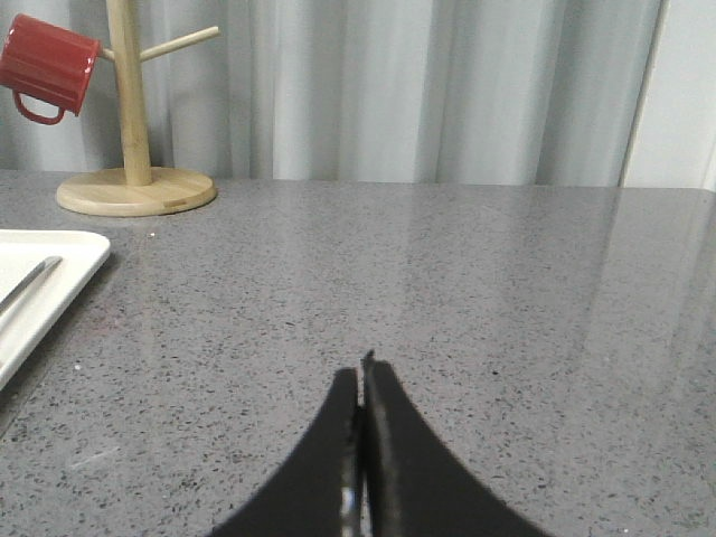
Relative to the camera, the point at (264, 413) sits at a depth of 0.263 m.
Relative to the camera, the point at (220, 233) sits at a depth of 0.482 m.
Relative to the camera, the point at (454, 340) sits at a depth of 0.335 m.
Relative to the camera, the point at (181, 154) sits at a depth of 0.640 m.
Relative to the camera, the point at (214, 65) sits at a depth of 0.606 m.
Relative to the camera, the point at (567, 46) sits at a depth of 0.644 m.
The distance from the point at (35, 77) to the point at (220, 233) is 0.194 m.
